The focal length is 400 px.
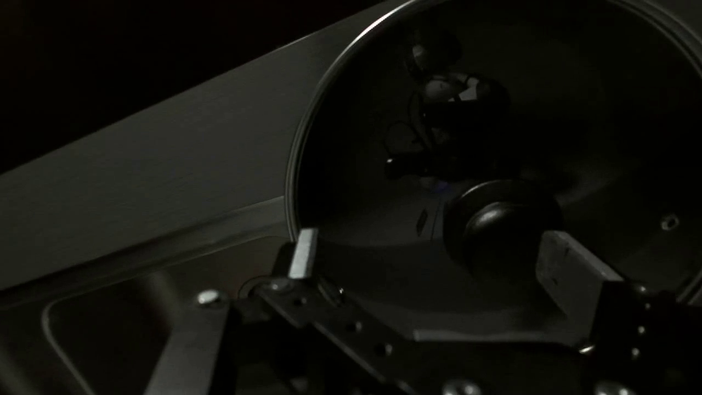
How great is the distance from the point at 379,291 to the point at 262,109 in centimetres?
18.0

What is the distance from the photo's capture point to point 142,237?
0.411 metres

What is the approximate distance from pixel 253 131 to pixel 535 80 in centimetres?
22.8

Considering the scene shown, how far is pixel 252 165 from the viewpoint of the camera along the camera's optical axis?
1.194ft

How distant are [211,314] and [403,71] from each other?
0.249m

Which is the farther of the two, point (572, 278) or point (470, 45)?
point (470, 45)

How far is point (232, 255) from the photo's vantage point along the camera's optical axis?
651mm

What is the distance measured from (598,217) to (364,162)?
179 mm

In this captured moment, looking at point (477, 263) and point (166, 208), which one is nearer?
point (477, 263)

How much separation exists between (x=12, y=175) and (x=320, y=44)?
1.130 feet

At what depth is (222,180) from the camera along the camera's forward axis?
1.227 feet

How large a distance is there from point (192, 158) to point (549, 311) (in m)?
0.322

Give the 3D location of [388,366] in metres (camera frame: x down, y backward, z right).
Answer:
(0.033, -0.080, 0.007)

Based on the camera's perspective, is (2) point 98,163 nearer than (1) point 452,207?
No

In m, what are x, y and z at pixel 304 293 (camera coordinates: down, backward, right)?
(0.026, -0.112, -0.014)

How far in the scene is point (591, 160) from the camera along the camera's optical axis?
0.967 feet

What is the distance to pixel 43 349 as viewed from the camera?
0.509 m

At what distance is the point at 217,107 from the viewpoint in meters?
0.349

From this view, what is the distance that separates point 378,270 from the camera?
0.333 meters

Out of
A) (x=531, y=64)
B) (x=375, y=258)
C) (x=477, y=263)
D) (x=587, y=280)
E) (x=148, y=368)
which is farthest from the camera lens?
(x=148, y=368)

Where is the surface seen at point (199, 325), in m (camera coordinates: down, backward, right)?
(0.030, -0.096, -0.037)

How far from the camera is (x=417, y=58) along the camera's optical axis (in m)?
0.294

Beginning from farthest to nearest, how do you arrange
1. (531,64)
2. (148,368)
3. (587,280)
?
(148,368) → (531,64) → (587,280)
